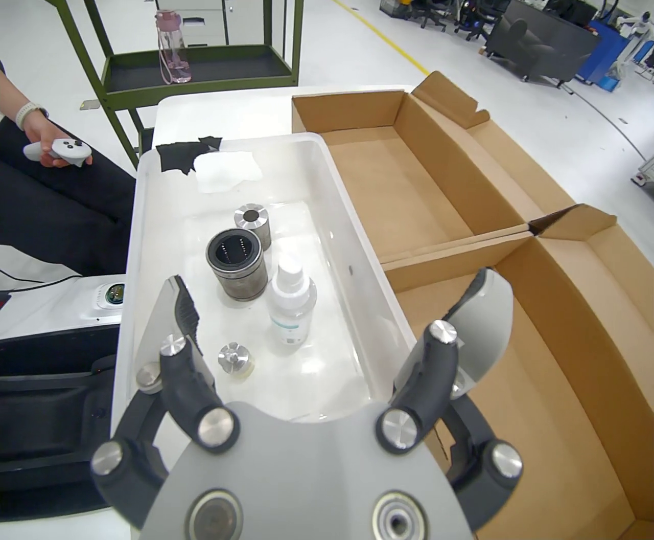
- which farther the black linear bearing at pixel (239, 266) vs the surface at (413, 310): The surface at (413, 310)
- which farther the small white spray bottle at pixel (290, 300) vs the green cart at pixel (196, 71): The green cart
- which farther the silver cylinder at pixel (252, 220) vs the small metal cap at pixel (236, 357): The silver cylinder
